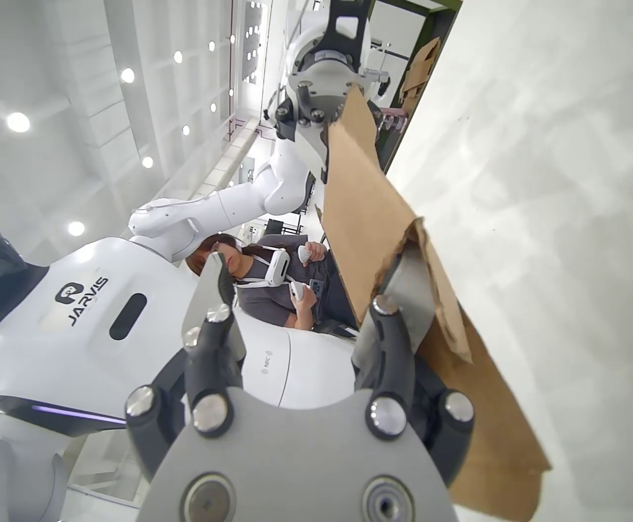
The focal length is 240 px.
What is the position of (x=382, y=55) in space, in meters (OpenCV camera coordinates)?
(0.392, -1.055, 1.213)

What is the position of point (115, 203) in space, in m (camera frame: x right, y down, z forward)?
(-3.448, -0.829, 4.067)

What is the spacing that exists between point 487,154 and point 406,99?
0.78 m

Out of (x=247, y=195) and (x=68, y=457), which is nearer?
(x=247, y=195)

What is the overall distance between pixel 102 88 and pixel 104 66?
1.037 ft

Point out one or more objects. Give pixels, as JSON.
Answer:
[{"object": "carton", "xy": [361, 213]}]

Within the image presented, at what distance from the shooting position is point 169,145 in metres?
4.86

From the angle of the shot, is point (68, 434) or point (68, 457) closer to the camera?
point (68, 434)

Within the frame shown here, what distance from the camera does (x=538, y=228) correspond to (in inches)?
8.60

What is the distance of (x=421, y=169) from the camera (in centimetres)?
47.2

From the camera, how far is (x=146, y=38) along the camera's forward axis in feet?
12.00

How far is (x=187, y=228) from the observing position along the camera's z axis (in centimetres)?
52.6

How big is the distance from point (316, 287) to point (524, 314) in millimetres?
808

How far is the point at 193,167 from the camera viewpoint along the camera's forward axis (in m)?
5.59

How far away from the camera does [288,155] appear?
438 mm

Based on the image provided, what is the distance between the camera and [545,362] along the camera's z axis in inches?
7.36

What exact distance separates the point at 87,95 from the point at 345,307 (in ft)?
15.45
